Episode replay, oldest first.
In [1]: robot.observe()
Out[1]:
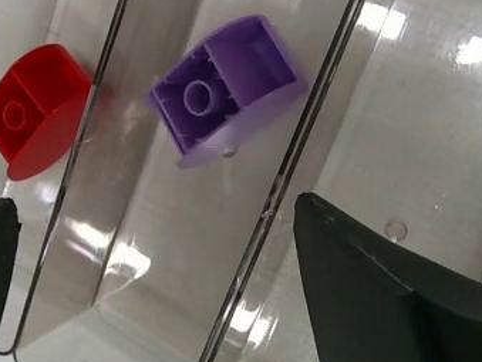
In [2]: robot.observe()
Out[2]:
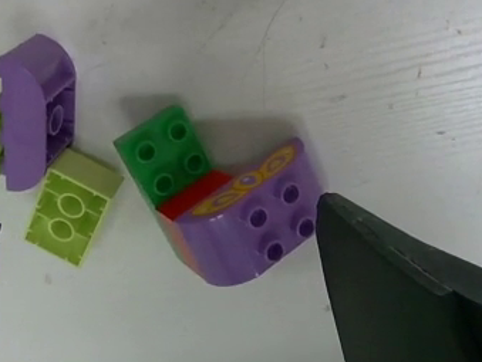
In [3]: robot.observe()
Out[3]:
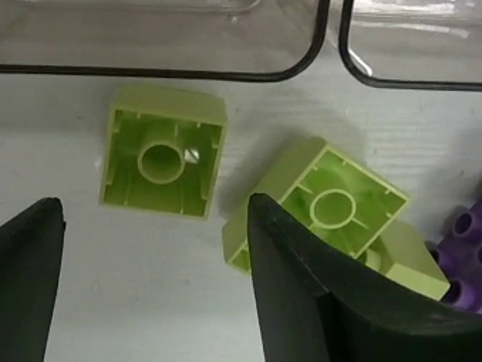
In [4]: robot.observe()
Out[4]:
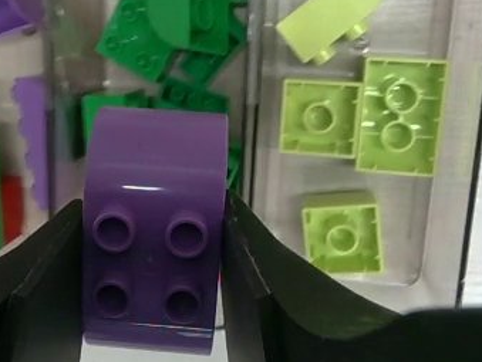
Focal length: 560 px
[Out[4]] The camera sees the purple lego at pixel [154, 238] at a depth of 12.4 cm.
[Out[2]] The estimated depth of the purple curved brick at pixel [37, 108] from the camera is 21.4 cm.
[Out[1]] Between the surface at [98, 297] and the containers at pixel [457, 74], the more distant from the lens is the surface at [98, 297].
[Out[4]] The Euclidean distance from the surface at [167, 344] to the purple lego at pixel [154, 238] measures 2.5 cm.
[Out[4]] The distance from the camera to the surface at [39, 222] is 29.4 cm.
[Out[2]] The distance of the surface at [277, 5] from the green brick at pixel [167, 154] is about 7.4 cm.
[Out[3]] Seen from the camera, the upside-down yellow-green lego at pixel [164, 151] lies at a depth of 15.8 cm.
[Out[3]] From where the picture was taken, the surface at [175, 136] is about 15.2 cm away.
